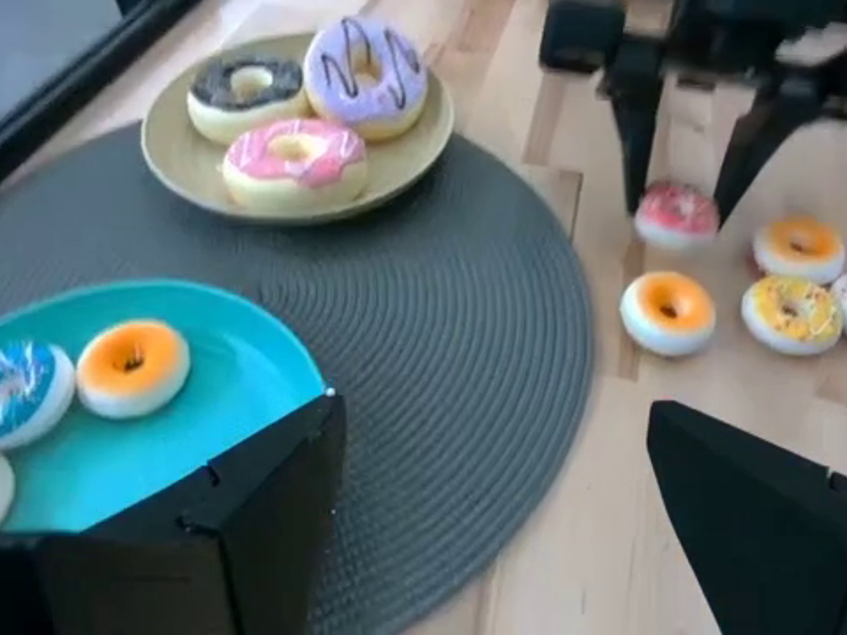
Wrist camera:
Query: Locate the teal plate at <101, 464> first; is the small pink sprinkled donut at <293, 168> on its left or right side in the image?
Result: right
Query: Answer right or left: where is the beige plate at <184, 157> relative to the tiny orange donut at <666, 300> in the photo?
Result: left
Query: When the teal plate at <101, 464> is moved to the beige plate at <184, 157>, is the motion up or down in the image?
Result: up
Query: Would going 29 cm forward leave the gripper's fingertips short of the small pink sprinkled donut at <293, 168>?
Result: No.
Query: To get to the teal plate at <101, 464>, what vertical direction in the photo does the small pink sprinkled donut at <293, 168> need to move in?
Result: down
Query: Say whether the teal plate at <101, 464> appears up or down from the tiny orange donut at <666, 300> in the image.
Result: down
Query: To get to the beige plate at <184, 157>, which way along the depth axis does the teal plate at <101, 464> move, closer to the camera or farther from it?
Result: farther
